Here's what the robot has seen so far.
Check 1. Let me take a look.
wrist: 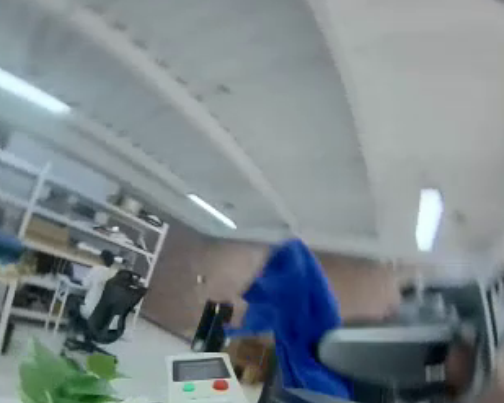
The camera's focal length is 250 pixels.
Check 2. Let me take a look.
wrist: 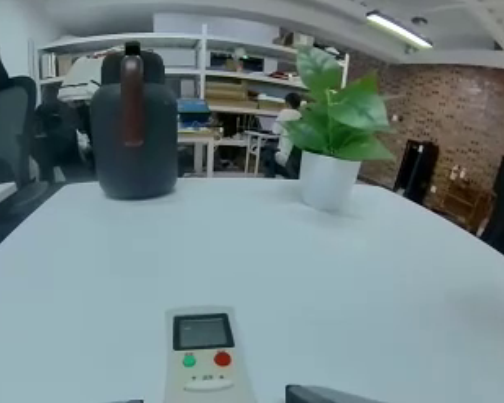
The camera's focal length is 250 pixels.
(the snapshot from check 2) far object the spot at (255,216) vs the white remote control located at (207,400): the spot at (255,216)
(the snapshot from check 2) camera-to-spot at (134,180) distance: 0.3m
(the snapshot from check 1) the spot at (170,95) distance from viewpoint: 2.3m
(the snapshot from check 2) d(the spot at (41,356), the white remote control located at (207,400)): 0.1m
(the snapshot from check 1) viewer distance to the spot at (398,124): 2.0m
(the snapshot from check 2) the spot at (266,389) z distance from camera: 0.1m
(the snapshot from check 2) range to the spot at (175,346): 0.1m
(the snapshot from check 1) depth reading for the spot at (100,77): 2.4m
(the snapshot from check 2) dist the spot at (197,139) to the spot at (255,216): 2.0m
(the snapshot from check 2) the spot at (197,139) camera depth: 2.2m
